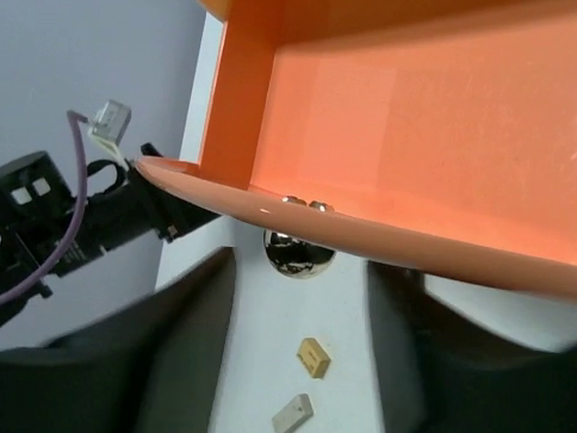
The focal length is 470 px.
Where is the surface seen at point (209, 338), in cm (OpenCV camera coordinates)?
(-1.9, 2.9, 11.4)

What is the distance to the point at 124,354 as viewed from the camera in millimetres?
69

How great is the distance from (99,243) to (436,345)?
0.47 m

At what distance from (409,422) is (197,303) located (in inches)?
1.96

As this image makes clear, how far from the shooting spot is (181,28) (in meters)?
0.85

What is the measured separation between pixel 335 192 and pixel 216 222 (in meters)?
0.51

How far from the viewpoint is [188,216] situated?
19.47 inches

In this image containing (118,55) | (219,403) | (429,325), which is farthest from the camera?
(118,55)

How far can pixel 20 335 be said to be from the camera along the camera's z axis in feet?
2.63

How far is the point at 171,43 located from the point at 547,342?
2.558 ft

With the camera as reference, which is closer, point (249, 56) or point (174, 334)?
point (174, 334)

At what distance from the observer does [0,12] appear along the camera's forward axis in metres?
0.71

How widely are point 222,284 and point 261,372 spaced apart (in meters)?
0.43

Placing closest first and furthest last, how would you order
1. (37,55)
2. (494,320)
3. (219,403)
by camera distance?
1. (494,320)
2. (219,403)
3. (37,55)

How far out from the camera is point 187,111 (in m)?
0.84

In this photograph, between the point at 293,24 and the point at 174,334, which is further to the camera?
the point at 293,24

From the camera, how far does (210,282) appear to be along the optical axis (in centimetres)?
11.4

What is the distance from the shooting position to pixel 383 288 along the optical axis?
11.0 centimetres

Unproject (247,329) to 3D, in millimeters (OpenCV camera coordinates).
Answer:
(-48, 135, 566)

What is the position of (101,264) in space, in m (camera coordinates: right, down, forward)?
(-0.329, 0.084, 0.851)

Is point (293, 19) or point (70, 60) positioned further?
point (70, 60)

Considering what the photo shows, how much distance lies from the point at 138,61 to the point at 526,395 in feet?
2.87

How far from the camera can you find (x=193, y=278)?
0.12 m
